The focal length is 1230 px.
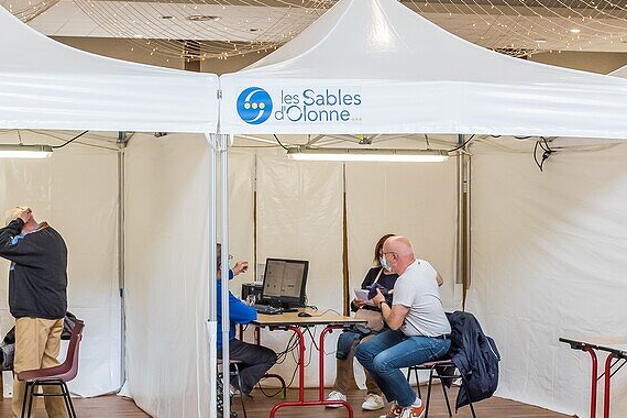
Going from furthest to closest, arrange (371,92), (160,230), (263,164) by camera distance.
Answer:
(263,164) → (160,230) → (371,92)

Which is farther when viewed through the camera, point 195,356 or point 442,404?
point 442,404

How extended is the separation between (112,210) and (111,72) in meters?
3.20

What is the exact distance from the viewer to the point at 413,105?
6.57m

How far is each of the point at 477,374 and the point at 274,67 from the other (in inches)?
93.6

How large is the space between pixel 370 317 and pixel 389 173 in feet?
5.94

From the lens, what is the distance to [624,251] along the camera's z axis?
7488 millimetres

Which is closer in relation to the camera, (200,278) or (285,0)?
(200,278)

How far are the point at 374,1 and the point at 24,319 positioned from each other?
9.31 feet

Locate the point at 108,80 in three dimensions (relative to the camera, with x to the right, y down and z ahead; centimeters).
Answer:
(-102, -63, 616)

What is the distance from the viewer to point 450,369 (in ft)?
25.6

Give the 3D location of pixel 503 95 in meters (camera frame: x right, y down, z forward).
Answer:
(1.02, -0.61, 6.68)

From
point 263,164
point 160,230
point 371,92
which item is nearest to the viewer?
point 371,92

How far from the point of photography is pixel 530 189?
8.65 meters

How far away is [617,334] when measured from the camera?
7.46m

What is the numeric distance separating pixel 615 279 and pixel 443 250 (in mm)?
2480

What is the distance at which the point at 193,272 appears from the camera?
6.88 meters

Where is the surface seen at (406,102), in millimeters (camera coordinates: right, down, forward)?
(491, -558, 6562)

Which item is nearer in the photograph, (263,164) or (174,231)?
(174,231)

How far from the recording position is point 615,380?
7.62 metres

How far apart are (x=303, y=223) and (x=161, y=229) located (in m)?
2.19

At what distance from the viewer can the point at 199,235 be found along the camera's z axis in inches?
265

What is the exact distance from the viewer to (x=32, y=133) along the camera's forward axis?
927cm
